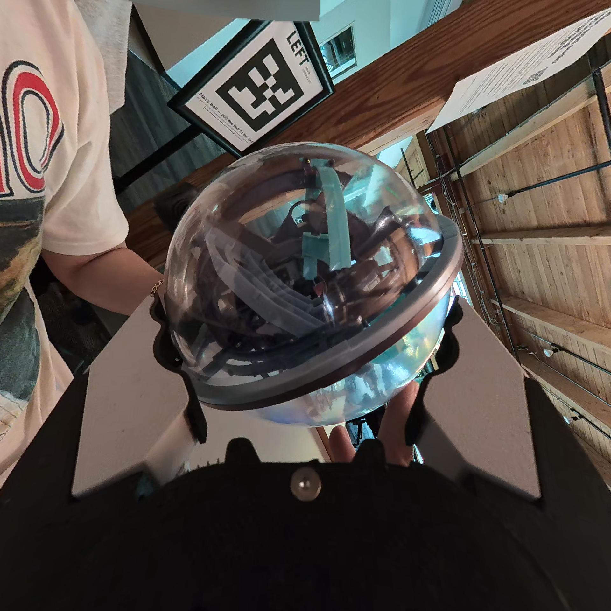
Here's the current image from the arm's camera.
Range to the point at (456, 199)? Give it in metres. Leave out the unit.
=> 4.981
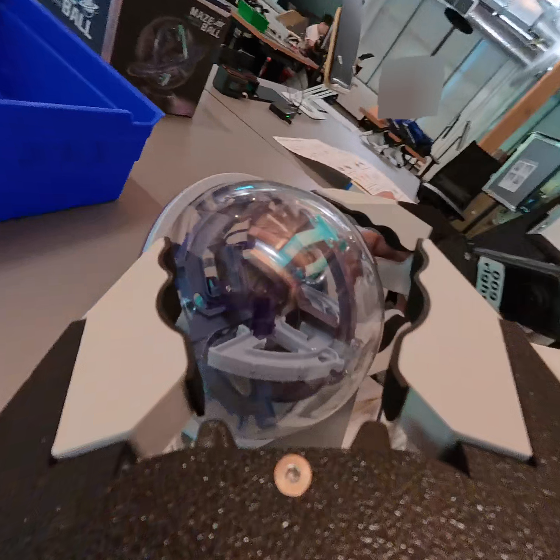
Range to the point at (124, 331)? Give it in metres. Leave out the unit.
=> 0.085
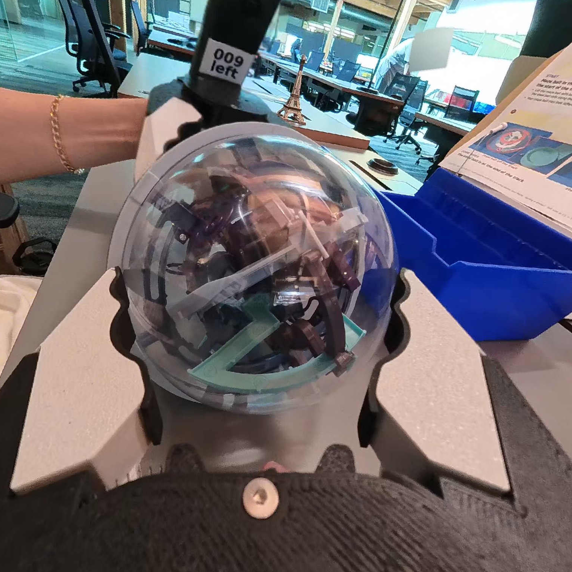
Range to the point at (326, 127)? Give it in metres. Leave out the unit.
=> 1.009
